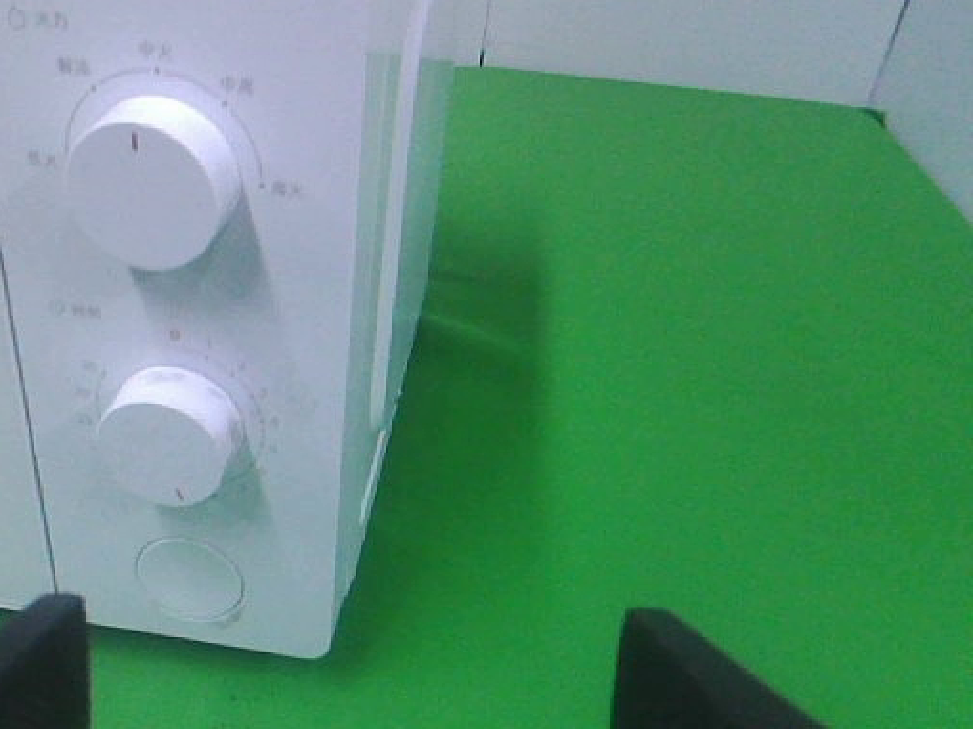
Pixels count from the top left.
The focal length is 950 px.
[request] teleop here, will the round button at (192,578) fit between the pads at 6 cm open? Return a boolean.
[reply] True
[request] Checking: how far is the round button at (192,578) from my camera right now?
[reply] 30.0 cm
